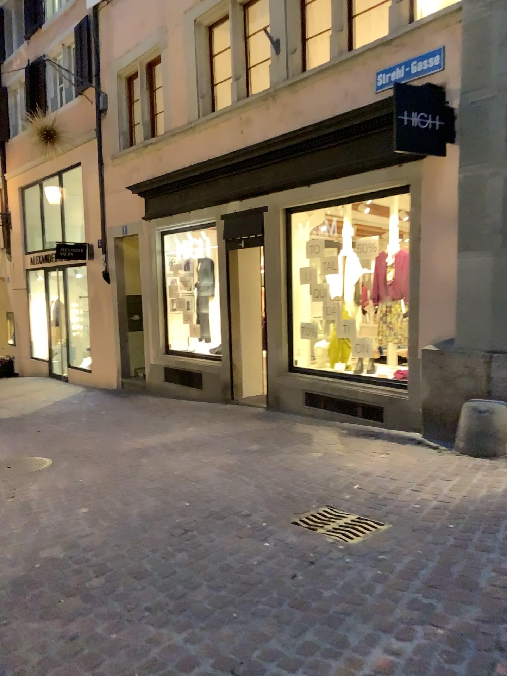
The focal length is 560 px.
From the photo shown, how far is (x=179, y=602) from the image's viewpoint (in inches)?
99.6

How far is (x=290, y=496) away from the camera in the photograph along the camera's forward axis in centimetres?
392

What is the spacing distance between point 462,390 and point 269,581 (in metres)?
2.73

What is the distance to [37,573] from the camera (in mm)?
2908

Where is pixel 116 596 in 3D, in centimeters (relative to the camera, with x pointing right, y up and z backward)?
(-63, -124, -260)

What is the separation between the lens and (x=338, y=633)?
222 cm

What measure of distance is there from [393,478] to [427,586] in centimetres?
158

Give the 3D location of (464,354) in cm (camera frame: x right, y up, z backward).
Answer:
(180, -20, -475)

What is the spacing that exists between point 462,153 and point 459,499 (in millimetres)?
2825

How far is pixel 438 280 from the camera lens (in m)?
4.92

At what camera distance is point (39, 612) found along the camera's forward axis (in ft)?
8.20

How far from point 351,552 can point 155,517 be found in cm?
136

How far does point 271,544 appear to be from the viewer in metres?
3.12

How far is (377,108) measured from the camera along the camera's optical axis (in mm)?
4945

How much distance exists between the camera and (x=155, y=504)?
3957mm

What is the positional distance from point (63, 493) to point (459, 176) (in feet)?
13.5

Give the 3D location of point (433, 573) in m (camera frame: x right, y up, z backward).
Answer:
(0.86, -1.15, -2.67)
